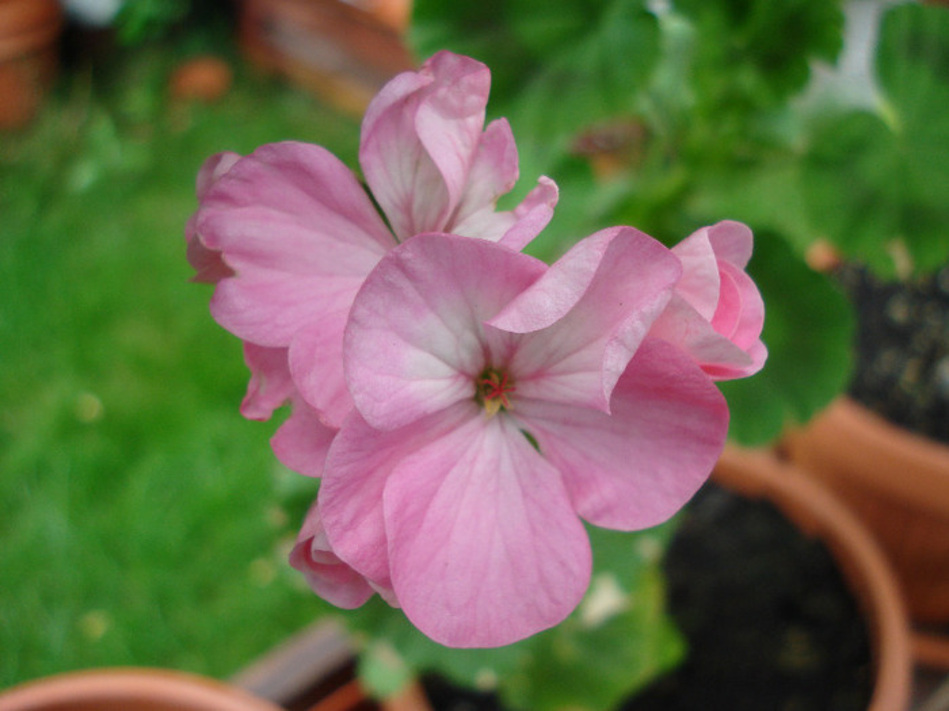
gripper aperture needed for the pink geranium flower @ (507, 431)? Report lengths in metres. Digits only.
0.05

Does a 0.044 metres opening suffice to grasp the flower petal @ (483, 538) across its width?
yes

